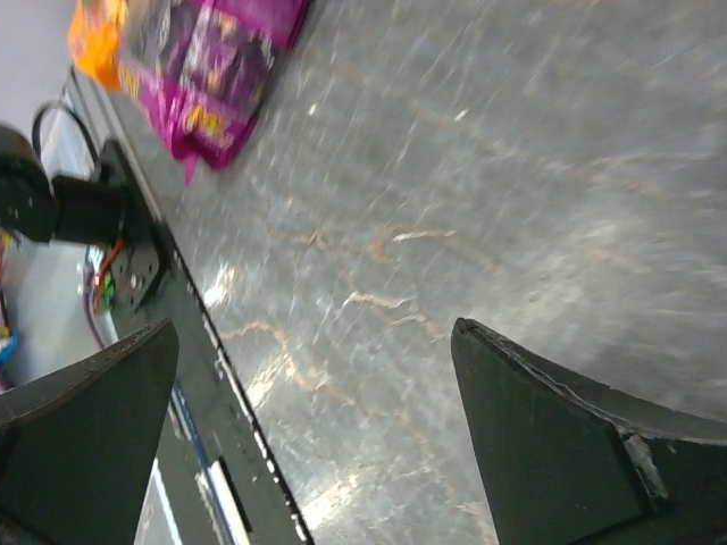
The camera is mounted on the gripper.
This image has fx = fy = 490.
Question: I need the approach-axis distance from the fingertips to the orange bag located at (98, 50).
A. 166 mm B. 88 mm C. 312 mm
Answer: C

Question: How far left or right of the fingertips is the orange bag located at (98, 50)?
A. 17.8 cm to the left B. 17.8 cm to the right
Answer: A

